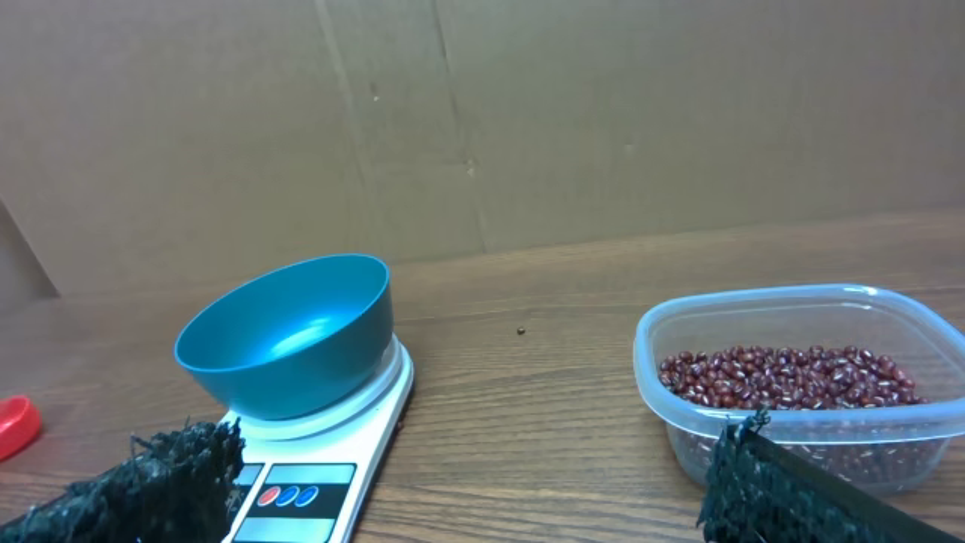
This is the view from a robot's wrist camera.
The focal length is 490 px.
Is the breadth of the blue bowl smaller than 28 cm? Write 1 for yes and 0 for no. 1
